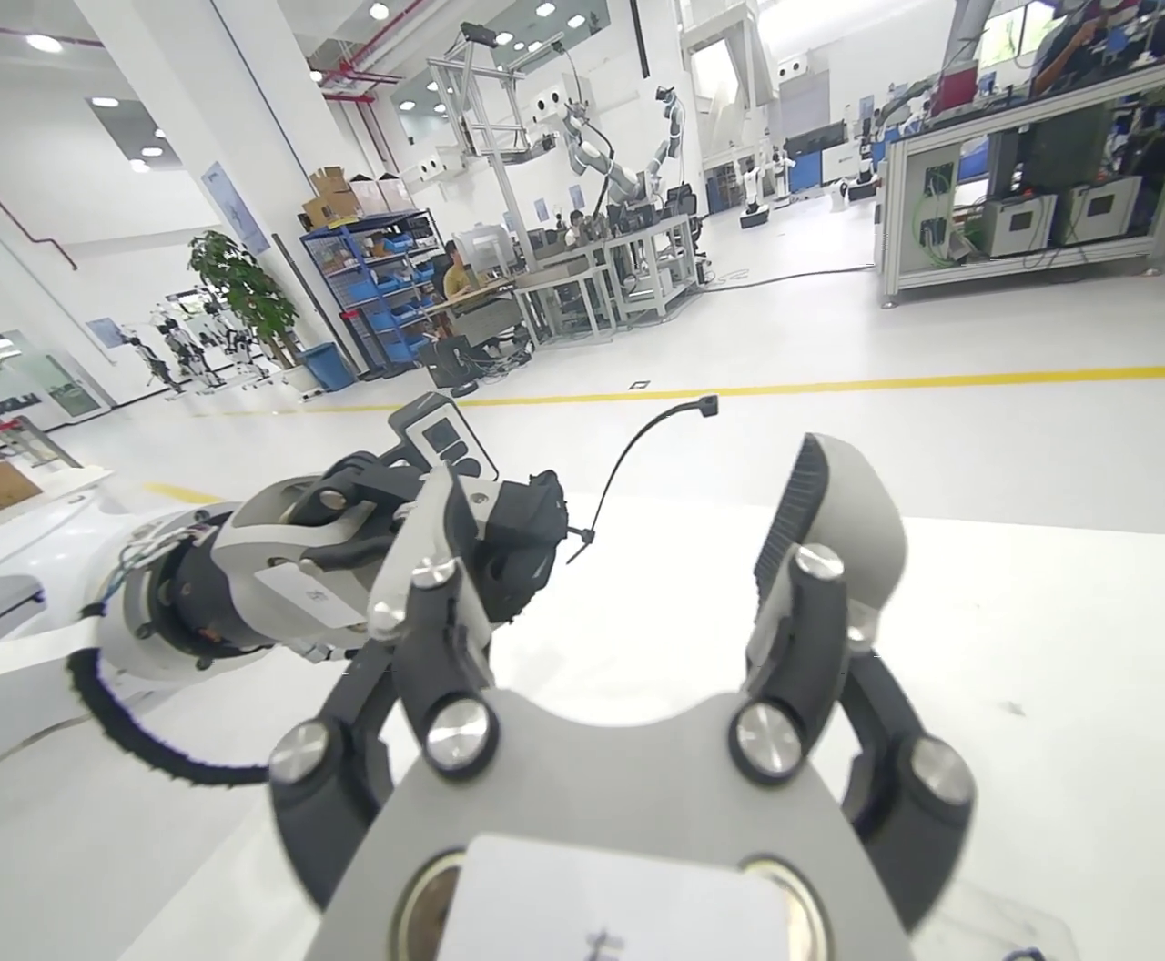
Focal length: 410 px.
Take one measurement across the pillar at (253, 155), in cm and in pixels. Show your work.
Physical size: about 143.1 cm
Edge pixels: (202, 189), (327, 107)
Size in pixels = sqrt((327 - 202)^2 + (189 - 107)^2) = 149 px
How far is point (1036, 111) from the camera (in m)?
2.076
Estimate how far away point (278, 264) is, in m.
4.206
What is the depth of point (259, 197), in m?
3.880
